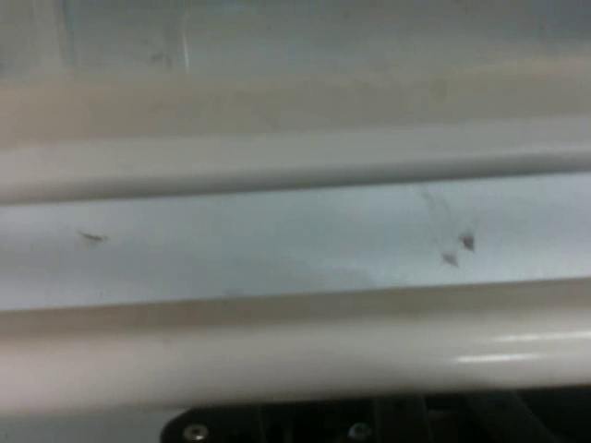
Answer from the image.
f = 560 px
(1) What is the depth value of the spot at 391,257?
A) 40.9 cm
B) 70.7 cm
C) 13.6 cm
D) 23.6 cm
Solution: D) 23.6 cm
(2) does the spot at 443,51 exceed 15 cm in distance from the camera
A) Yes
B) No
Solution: A) Yes
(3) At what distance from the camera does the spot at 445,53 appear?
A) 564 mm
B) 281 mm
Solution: B) 281 mm
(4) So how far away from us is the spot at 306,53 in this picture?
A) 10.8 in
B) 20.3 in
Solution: A) 10.8 in
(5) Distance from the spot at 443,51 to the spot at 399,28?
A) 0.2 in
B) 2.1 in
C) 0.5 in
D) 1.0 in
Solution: D) 1.0 in
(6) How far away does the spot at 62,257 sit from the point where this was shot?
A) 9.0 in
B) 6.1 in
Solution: A) 9.0 in
